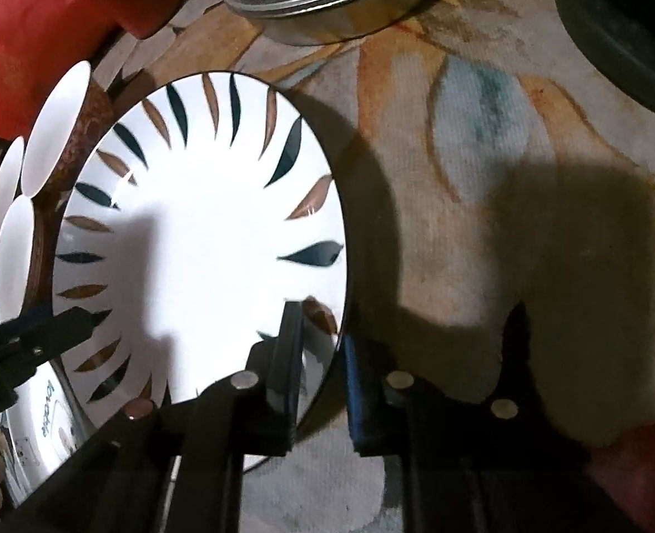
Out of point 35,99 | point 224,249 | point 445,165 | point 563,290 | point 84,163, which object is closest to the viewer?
point 563,290

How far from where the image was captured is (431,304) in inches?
4.91

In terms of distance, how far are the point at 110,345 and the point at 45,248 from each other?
8.9 cm

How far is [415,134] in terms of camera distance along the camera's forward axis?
13.4 cm

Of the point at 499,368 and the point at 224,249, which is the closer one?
the point at 499,368

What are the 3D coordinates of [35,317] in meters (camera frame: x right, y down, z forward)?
(-0.185, 0.038, 0.156)

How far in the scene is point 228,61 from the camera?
18.1 centimetres

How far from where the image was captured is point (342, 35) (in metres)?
0.147

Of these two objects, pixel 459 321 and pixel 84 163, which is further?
pixel 84 163

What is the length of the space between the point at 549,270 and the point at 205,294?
5.89 inches

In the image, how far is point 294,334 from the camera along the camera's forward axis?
0.100 metres

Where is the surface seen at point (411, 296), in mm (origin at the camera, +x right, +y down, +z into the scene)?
(32, 12, 128)

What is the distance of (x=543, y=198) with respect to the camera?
113mm

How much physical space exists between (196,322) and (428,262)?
109 mm

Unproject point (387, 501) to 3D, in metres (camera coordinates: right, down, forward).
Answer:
(0.026, 0.100, 0.118)

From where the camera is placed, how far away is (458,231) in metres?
0.124

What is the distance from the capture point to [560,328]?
10.5 cm

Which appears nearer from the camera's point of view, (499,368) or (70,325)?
(499,368)

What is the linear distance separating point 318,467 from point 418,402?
85 millimetres

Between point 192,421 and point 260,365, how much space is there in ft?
0.095

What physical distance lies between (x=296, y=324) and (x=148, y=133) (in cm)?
14.9

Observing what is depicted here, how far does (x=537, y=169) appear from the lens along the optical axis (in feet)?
0.375

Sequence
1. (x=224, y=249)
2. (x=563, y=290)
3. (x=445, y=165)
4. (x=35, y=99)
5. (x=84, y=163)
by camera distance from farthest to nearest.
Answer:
(x=35, y=99) > (x=84, y=163) > (x=224, y=249) > (x=445, y=165) > (x=563, y=290)
